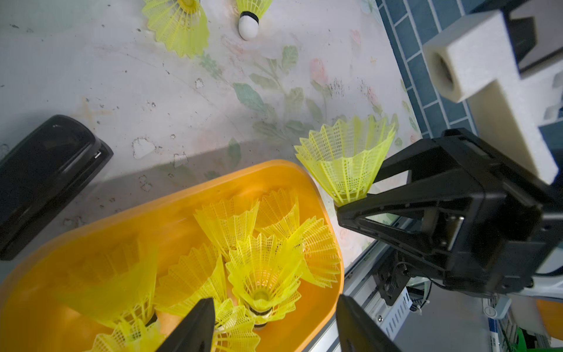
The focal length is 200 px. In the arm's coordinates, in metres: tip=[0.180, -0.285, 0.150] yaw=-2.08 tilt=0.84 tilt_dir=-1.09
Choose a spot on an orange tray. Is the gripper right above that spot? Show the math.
Orange tray: pixel (69, 331)
Going straight down, the gripper lands at: (222, 270)
Error right in the image ≈ -0.100 m
Error up in the image ≈ -0.038 m
Image right, in the arm's axes = (cos(yaw), sin(yaw)) = (cos(-2.08), sin(-2.08)) = (-0.487, -0.873)
Image up, in the arm's axes = (-sin(yaw), cos(yaw)) = (0.873, -0.487)
Move = error right · image right + error up · image up = -0.100 · (-0.487, -0.873) + (-0.038) · (0.873, -0.487) = (0.016, 0.106) m
Target = tip + move = (0.180, -0.285) + (0.016, 0.106) = (0.196, -0.179) m
Length of the move = √(0.016² + 0.106²) = 0.107 m
Lined up (within 0.02 m)? 0.107 ≥ 0.02, so no
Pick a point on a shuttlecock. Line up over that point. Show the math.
Shuttlecock: pixel (176, 17)
Going straight down, the gripper lands at: (222, 270)
Error right in the image ≈ -0.054 m
Error up in the image ≈ 0.255 m
Image right, in the arm's axes = (cos(yaw), sin(yaw)) = (cos(-2.08), sin(-2.08)) = (-0.487, -0.873)
Image up, in the arm's axes = (-sin(yaw), cos(yaw)) = (0.873, -0.487)
Move = error right · image right + error up · image up = -0.054 · (-0.487, -0.873) + 0.255 · (0.873, -0.487) = (0.249, -0.077) m
Target = tip + move = (0.180, -0.285) + (0.249, -0.077) = (0.429, -0.362) m
Length of the move = √(0.249² + (-0.077)²) = 0.261 m
Lined up already (within 0.02 m)? 0.261 ≥ 0.02, so no
